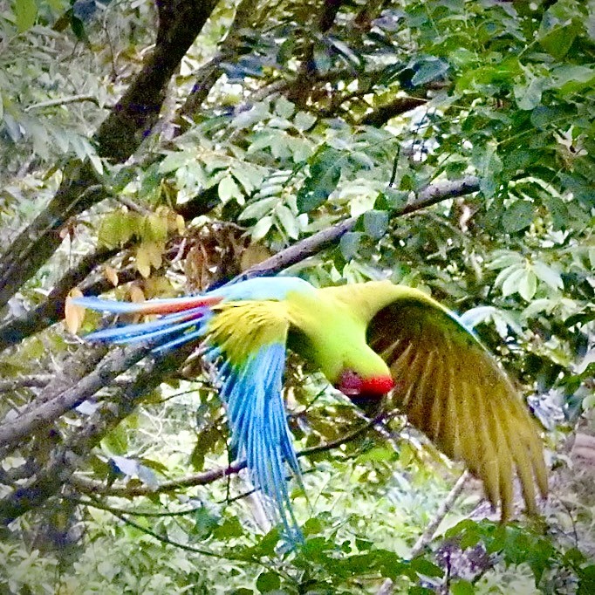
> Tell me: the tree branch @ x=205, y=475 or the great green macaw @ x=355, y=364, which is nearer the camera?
the great green macaw
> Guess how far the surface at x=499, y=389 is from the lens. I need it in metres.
1.91 meters
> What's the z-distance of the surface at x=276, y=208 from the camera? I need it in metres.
2.10 meters
